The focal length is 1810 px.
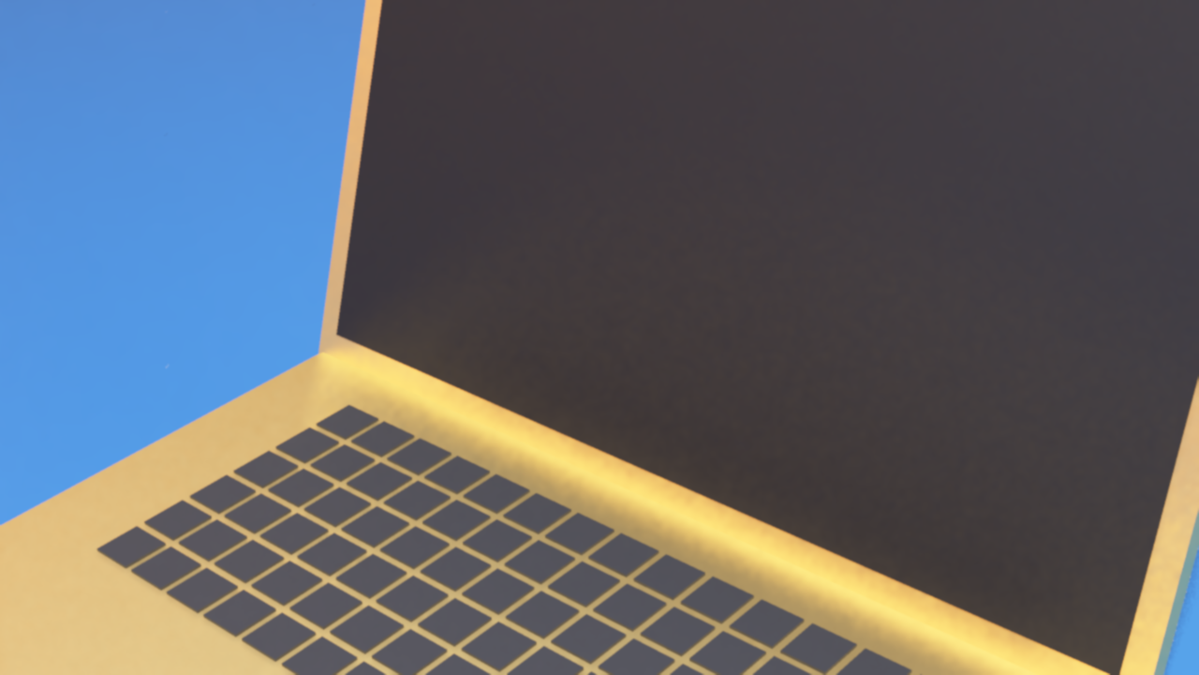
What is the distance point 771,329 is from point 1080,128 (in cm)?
11.9

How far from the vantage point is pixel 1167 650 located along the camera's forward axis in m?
0.498

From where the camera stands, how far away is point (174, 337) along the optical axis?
2.451 feet

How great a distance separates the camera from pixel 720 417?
582 millimetres

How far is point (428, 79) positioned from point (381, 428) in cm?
12.7

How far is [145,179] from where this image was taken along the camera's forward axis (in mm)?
888

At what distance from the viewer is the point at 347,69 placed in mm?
1002

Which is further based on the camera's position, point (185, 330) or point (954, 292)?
point (185, 330)

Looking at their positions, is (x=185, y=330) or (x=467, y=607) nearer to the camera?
(x=467, y=607)

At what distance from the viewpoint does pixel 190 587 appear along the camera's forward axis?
1.889 ft

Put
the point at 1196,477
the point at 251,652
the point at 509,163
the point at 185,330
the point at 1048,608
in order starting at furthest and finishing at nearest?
the point at 185,330
the point at 509,163
the point at 251,652
the point at 1048,608
the point at 1196,477

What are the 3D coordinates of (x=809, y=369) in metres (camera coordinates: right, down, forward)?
(0.065, 0.010, 0.558)

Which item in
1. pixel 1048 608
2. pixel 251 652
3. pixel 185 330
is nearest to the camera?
pixel 1048 608

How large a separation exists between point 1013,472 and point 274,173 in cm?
47.6

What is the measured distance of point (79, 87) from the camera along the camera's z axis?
100.3 centimetres

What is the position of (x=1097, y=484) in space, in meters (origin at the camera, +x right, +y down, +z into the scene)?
(0.137, 0.040, 0.500)

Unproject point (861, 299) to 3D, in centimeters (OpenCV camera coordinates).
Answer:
(7.9, -1.1, 54.4)

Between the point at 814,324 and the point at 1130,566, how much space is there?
120 millimetres

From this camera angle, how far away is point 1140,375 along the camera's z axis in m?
0.489

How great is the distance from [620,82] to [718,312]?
0.275 ft

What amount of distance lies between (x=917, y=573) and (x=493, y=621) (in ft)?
0.423

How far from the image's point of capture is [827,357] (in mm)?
553

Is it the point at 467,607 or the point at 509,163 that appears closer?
the point at 467,607
